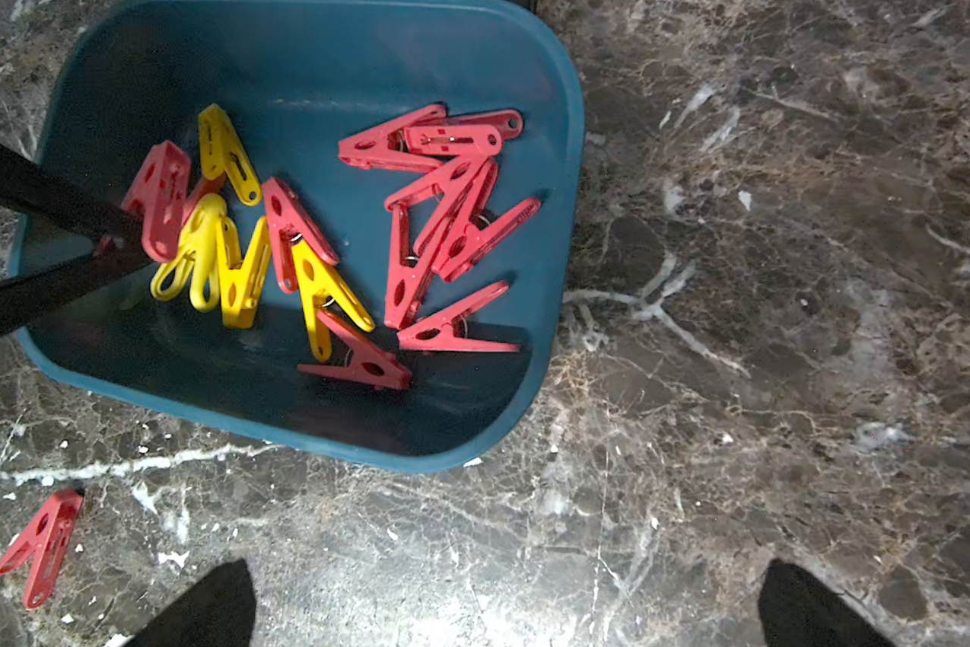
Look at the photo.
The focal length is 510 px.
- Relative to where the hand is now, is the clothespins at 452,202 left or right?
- Looks like left.
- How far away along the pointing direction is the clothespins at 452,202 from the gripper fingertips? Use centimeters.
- About 17.2 cm, forward only.
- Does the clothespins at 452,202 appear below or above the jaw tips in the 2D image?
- In the 2D image, the clothespins at 452,202 is above the jaw tips.
